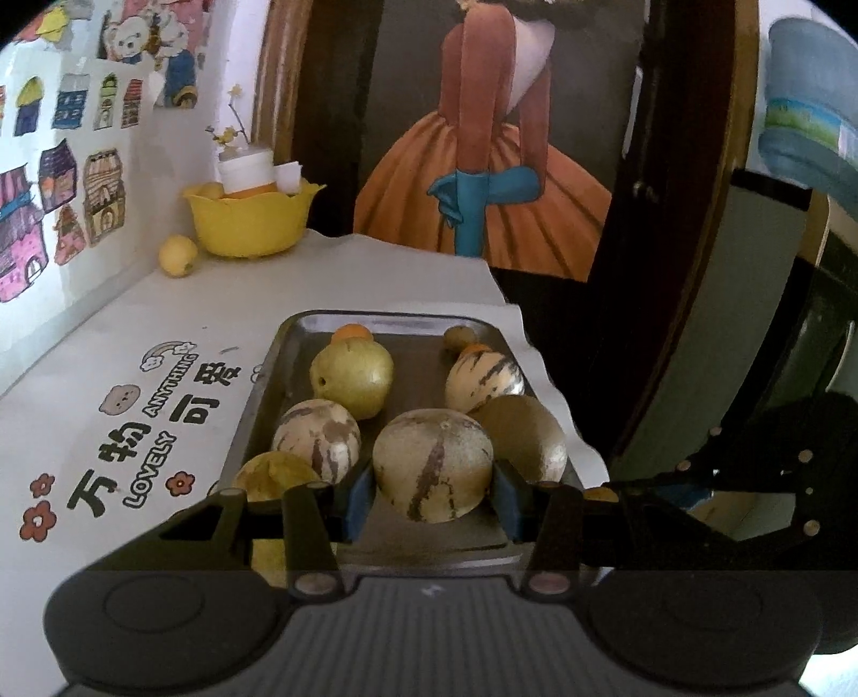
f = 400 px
(1) To hold on to the yellow bowl located at x=263, y=223 for as long as possible while panning, which way should the camera go, right or left?
[A] left
[B] right
Solution: A
(2) If the items were listed from top to bottom as they appear in the image, would the yellow pear-like fruit located at x=177, y=255 come after the tan speckled round fruit located at x=430, y=455?
[A] no
[B] yes
Solution: A
(3) In which direction, leftward or rightward from the camera, would a sideways sweep of the tan speckled round fruit located at x=430, y=455 bring it into contact with the yellow pear-like fruit located at x=177, y=255?
[A] leftward
[B] rightward
Solution: A
